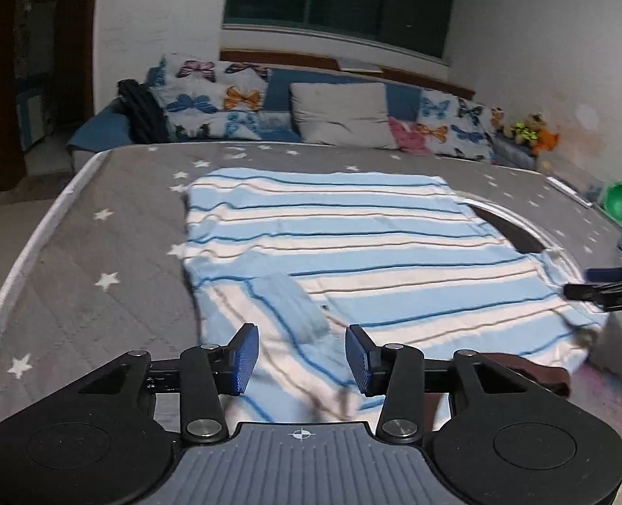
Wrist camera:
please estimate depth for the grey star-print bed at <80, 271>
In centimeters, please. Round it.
25

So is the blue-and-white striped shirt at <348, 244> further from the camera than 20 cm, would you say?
yes

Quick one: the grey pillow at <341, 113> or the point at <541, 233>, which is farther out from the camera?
grey pillow at <341, 113>

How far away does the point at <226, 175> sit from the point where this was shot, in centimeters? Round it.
41

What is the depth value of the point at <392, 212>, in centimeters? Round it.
42

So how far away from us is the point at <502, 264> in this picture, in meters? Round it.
0.36

